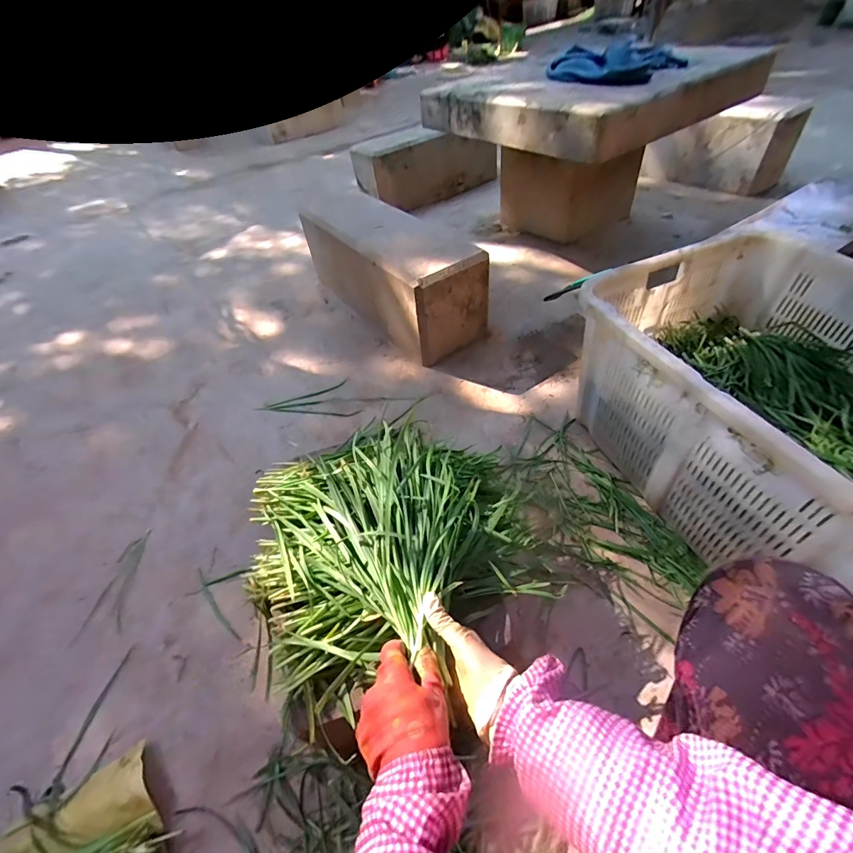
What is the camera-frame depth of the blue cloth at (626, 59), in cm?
112.5
